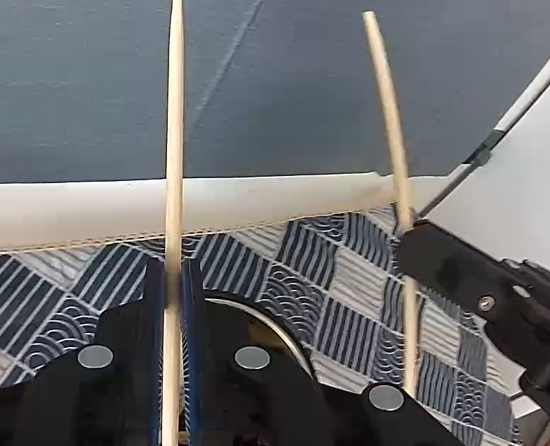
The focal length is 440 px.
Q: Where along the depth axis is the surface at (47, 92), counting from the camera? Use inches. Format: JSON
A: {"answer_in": 10.3}
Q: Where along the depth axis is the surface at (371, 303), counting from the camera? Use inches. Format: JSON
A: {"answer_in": 19.6}
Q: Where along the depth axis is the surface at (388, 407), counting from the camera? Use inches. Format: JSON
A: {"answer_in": 2.8}
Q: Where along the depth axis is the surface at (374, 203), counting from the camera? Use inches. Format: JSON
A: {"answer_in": 24.3}
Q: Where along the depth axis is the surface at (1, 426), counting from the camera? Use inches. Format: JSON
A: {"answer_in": 2.4}
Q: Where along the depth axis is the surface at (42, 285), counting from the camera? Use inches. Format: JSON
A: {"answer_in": 12.2}
